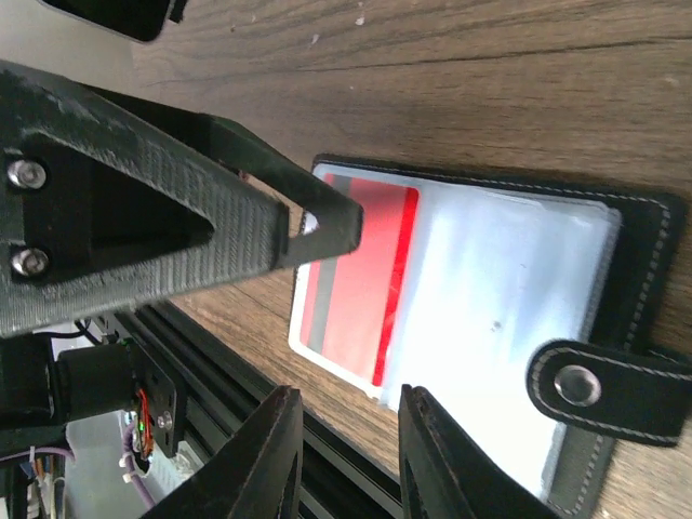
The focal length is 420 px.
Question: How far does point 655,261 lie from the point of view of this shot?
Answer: 11.5 cm.

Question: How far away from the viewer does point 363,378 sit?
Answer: 18.7 cm.

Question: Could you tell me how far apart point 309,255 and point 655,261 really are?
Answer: 9.9 cm.

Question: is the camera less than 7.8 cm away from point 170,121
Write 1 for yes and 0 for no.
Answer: 0

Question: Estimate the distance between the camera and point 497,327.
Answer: 13.9 cm.

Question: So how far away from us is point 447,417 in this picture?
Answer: 7.5 cm.

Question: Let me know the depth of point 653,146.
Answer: 11.8 cm.

